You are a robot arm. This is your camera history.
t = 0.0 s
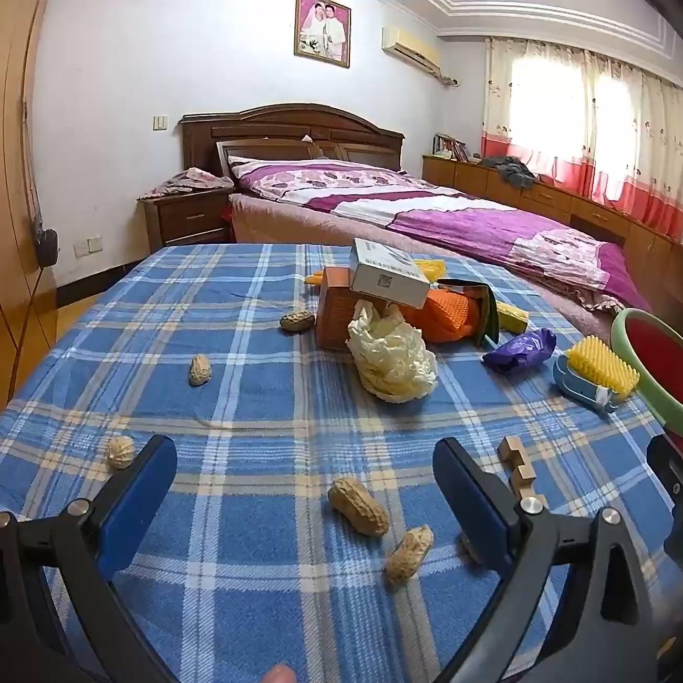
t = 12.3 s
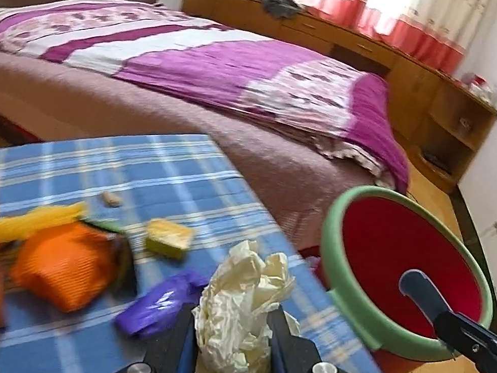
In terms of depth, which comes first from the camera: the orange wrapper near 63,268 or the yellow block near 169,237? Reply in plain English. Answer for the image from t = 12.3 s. the orange wrapper
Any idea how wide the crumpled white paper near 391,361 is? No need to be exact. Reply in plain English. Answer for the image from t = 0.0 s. My estimate is 5 cm.
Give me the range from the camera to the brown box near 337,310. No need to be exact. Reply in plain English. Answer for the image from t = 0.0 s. Roughly 23 cm from the viewpoint.
